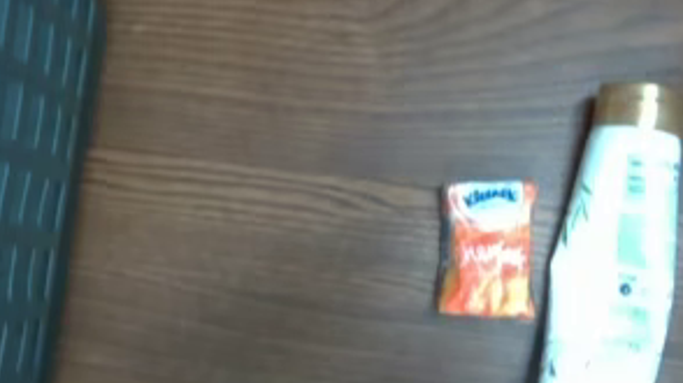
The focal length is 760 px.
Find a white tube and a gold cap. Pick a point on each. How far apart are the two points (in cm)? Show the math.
White tube: at (619, 242), depth ≈ 39.8 cm
Gold cap: at (644, 105), depth ≈ 40.7 cm
Gap in the image plane ≈ 7.5 cm
Depth gap = 40.7 - 39.8 = 0.9 cm
Distance = √(gap in the image plane² + depth gap²) = √(7.5² + 0.9²) = 7.6 cm
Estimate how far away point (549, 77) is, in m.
0.45
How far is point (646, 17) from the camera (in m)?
0.45
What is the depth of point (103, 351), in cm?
43.8
